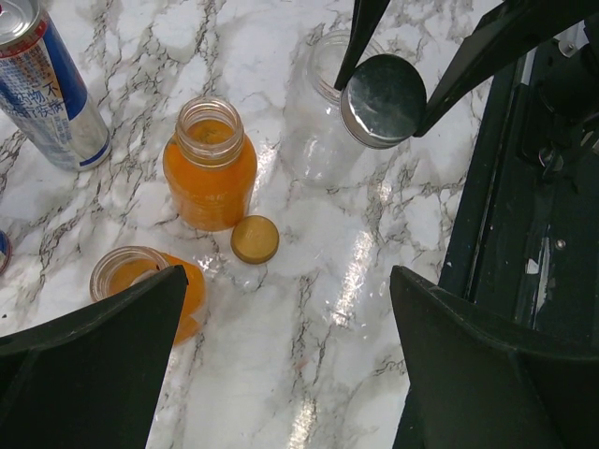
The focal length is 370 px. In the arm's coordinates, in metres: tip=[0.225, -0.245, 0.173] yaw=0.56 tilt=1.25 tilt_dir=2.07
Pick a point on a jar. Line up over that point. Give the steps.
Jar: pixel (209, 161)
Where the gripper would land: (259, 322)
Error right in the picture ≈ -0.040 m
Error up in the picture ≈ 0.078 m
Picture right, in the arm's axes = (cos(yaw), sin(yaw)) = (cos(0.56), sin(0.56)) = (0.847, 0.531)
Picture up, in the arm's axes = (-sin(yaw), cos(yaw)) = (-0.531, 0.847)
Move = error right · picture right + error up · picture up = -0.040 · (0.847, 0.531) + 0.078 · (-0.531, 0.847) = (-0.075, 0.045) m
Target = tip + move = (0.225, -0.245) + (-0.075, 0.045) = (0.150, -0.200) m
Length of the move = √((-0.075)² + 0.045²) = 0.087 m
Lined up before moving (within 0.02 m)? 0.087 ≥ 0.02, so no
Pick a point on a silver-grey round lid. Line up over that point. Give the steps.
Silver-grey round lid: pixel (384, 97)
Where the gripper would land: (259, 322)
Error right in the picture ≈ 0.057 m
Error up in the picture ≈ 0.110 m
Picture right, in the arm's axes = (cos(yaw), sin(yaw)) = (cos(0.56), sin(0.56)) = (0.847, 0.531)
Picture up, in the arm's axes = (-sin(yaw), cos(yaw)) = (-0.531, 0.847)
Move = error right · picture right + error up · picture up = 0.057 · (0.847, 0.531) + 0.110 · (-0.531, 0.847) = (-0.010, 0.123) m
Target = tip + move = (0.225, -0.245) + (-0.010, 0.123) = (0.215, -0.122) m
Length of the move = √((-0.010)² + 0.123²) = 0.123 m
Lined up before moving (within 0.02 m)? 0.123 ≥ 0.02, so no
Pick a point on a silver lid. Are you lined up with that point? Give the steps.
Silver lid: pixel (15, 22)
Where the gripper would land: (259, 322)
Error right in the picture ≈ -0.140 m
Error up in the picture ≈ 0.129 m
Picture right, in the arm's axes = (cos(yaw), sin(yaw)) = (cos(0.56), sin(0.56)) = (0.847, 0.531)
Picture up, in the arm's axes = (-sin(yaw), cos(yaw)) = (-0.531, 0.847)
Move = error right · picture right + error up · picture up = -0.140 · (0.847, 0.531) + 0.129 · (-0.531, 0.847) = (-0.187, 0.035) m
Target = tip + move = (0.225, -0.245) + (-0.187, 0.035) = (0.038, -0.210) m
Length of the move = √((-0.187)² + 0.035²) = 0.190 m
Lined up (within 0.02 m)? 0.190 ≥ 0.02, so no
